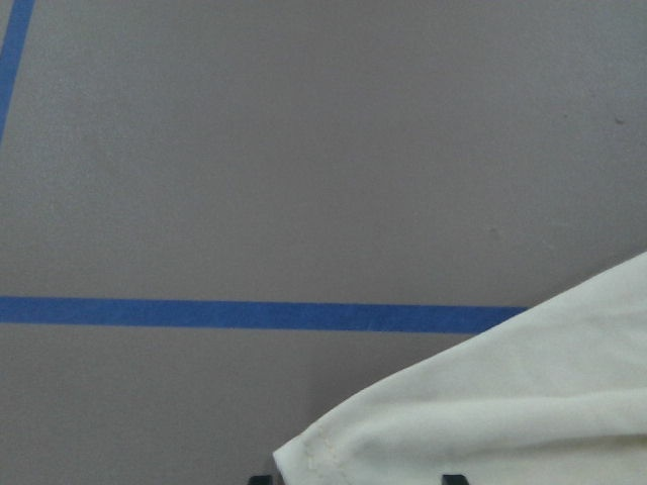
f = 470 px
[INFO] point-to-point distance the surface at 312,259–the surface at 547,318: 0.09 metres.
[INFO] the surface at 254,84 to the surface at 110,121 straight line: 0.06 metres.
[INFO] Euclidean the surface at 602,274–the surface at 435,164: 0.07 metres.
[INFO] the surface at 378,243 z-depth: 0.18 metres.
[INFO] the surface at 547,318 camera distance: 0.16 metres.
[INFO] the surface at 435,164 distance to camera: 0.19 metres.
